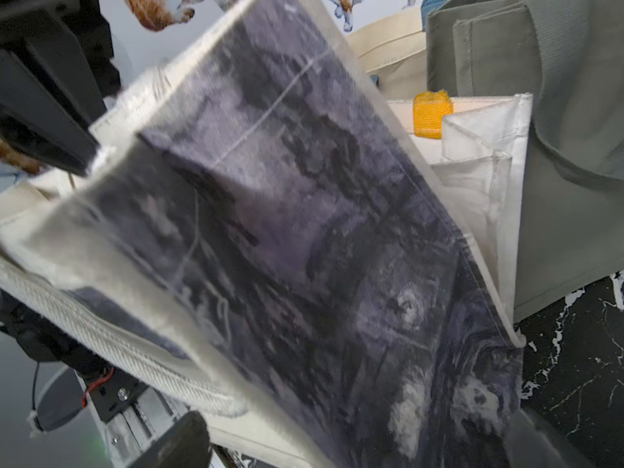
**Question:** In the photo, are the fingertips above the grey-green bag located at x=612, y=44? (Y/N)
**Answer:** N

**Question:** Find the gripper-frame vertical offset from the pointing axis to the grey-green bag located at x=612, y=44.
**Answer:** 9 centimeters up

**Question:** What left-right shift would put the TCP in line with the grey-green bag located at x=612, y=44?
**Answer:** 20 centimeters right

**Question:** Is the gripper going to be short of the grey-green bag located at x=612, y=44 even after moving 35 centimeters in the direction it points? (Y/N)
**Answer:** N

